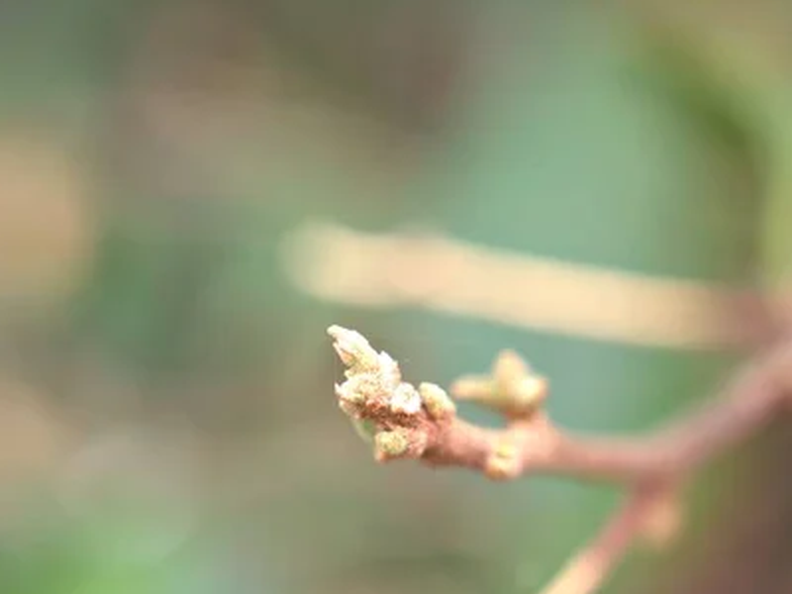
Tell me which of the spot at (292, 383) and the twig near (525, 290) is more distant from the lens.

the spot at (292, 383)

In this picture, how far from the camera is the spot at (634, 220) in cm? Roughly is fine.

about 16 cm

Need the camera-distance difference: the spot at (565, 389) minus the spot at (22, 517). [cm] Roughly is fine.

about -3 cm

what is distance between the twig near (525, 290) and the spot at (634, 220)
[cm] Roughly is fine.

about 2 cm

